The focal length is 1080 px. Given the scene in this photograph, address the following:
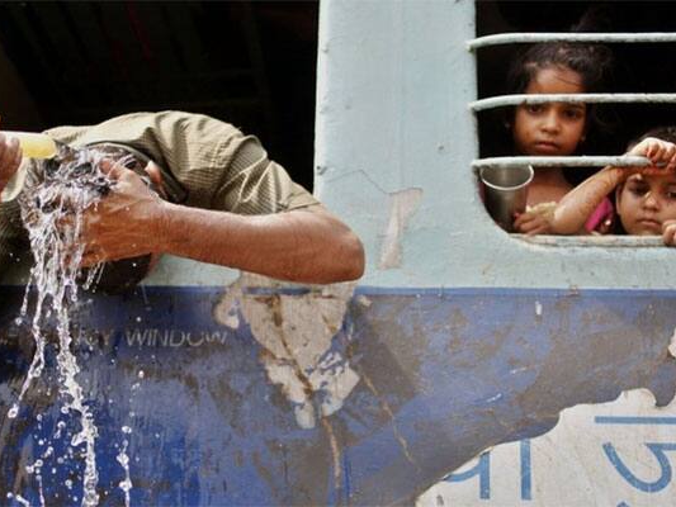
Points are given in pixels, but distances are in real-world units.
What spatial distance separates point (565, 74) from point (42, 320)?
1386 millimetres

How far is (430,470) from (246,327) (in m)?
0.45

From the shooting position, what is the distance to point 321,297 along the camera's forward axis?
2.15m

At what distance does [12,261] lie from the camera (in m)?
2.16

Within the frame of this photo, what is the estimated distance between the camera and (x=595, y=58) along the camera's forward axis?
108 inches

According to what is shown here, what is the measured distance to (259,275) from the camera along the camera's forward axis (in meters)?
2.16

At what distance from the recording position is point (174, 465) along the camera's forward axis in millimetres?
2039

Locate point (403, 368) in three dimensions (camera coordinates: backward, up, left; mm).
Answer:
(-2108, -223, -128)

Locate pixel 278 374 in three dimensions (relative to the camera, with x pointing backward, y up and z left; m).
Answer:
(-2.11, -0.24, 0.12)

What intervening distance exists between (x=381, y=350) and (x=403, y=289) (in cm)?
13

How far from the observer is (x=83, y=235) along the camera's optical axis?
192cm

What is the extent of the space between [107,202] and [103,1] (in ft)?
5.66

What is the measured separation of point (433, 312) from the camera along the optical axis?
214cm

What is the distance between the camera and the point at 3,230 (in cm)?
210

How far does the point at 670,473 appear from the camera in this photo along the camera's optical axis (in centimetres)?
200

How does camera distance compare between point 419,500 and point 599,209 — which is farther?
point 599,209

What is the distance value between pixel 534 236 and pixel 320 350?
508mm

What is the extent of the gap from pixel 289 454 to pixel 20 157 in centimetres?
74

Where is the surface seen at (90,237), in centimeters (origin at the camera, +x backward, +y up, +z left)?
(-192, 3, 44)
